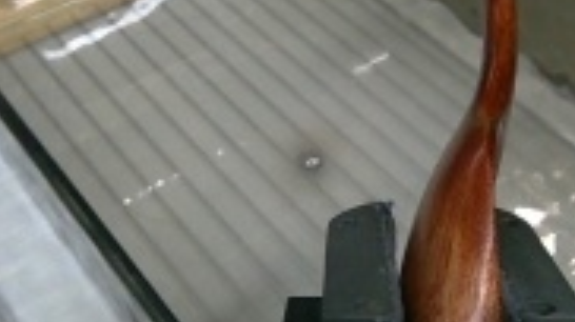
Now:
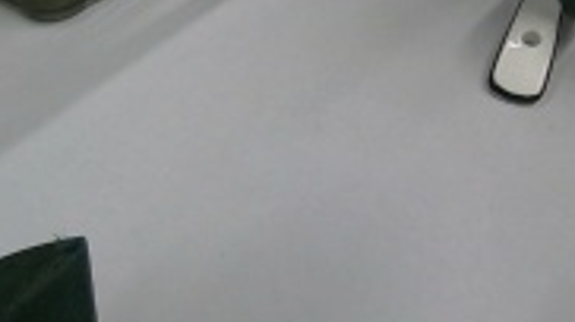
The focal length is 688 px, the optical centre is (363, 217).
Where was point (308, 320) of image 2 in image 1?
out of view
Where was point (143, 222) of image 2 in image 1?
out of view
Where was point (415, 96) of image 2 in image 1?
out of view
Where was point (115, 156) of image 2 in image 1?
out of view
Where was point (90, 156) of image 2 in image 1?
out of view
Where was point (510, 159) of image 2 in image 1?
out of view
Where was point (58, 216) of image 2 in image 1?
out of view
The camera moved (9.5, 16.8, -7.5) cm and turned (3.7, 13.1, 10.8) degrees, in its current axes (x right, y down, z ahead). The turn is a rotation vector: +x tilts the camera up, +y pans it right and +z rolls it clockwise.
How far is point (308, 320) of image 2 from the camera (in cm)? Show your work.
In image 1: out of view, so can't triangulate
Depth by eye ≈ 15.7 cm
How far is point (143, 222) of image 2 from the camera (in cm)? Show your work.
In image 1: out of view, so can't triangulate
Depth by eye ≈ 16.9 cm
